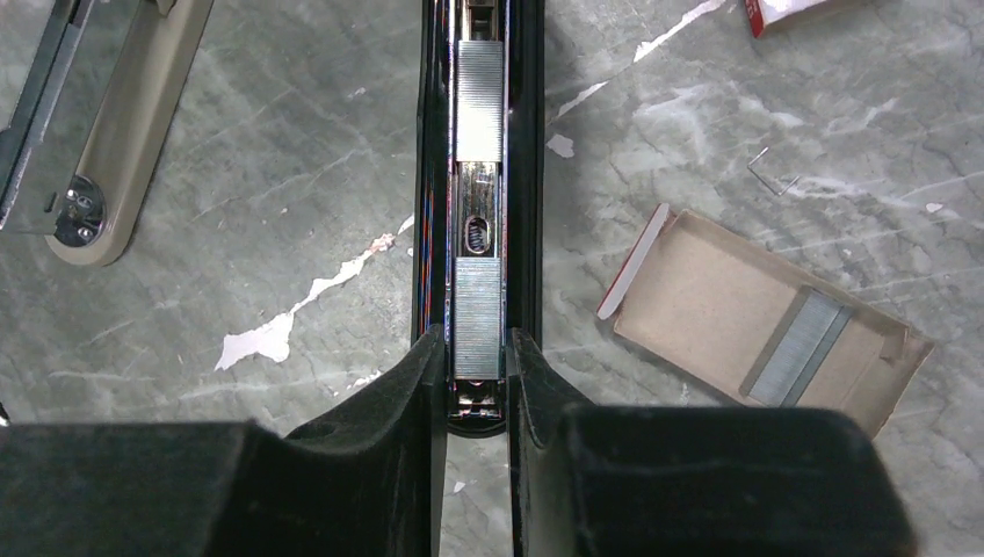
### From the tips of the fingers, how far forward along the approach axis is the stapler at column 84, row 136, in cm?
6.8 centimeters

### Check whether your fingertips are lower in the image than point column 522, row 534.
no

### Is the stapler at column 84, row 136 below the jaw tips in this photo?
no

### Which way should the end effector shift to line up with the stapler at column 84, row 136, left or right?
left

